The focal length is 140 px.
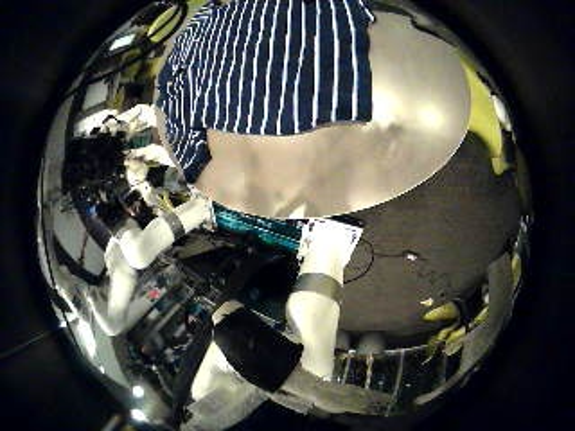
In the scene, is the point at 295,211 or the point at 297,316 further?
the point at 295,211

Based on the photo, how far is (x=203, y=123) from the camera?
0.799 ft

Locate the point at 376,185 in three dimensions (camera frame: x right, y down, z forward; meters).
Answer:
(0.149, -0.042, 0.186)

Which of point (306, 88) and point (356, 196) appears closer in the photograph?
point (306, 88)

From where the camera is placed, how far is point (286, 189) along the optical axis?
253mm

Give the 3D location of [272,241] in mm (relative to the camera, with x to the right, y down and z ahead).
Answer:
(-33, 92, 419)

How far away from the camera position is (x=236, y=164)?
270mm

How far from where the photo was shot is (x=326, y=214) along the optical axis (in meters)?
0.243

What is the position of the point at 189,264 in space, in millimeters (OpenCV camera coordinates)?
(-287, 162, 349)

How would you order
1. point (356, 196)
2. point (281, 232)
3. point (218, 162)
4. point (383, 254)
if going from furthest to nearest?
point (383, 254) → point (281, 232) → point (218, 162) → point (356, 196)

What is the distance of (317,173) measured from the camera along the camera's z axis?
217 millimetres

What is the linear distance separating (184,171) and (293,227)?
13.84 inches

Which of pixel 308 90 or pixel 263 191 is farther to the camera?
pixel 263 191

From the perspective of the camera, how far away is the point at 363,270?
110.8 cm

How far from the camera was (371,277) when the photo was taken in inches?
43.84

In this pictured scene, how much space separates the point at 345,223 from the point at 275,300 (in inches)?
10.26

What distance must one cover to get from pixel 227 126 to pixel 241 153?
6.3 cm

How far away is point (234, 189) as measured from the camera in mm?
303

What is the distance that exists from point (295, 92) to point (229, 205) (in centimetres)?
28.6

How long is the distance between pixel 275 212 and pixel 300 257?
7.10 inches

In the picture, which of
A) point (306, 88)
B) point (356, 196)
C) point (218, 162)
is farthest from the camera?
point (218, 162)

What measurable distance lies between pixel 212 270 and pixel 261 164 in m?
0.337

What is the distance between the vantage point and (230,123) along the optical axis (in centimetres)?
22.3
